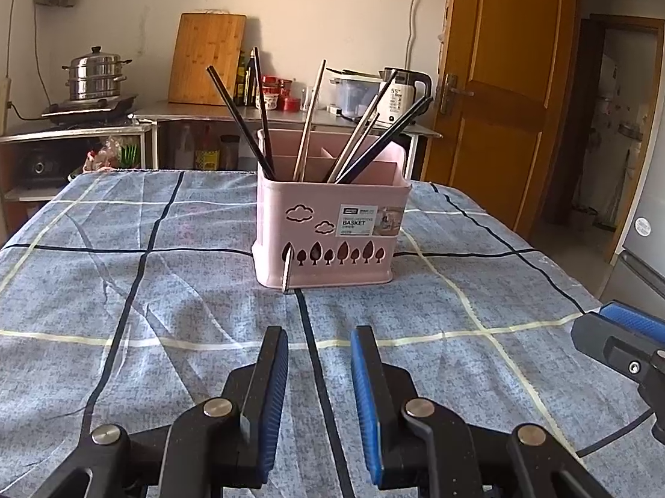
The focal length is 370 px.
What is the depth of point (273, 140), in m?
0.388
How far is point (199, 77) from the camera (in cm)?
148.5
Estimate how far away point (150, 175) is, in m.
0.608
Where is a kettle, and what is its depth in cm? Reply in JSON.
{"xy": [402, 92], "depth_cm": 131.6}
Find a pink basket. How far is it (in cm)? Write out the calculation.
Position in the image: (342, 231)
Edge pixels: (257, 206), (402, 217)
Span in pixels = √((402 - 257)² + (217 - 206)²) = 145 px
Actual span ≈ 14.5 cm
Depth = focal length · actual span / span in pixels = 370 · 14.5 / 145 = 37.0 cm
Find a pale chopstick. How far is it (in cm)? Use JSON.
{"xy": [304, 139], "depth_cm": 35.9}
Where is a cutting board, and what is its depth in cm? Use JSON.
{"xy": [207, 38], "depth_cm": 143.1}
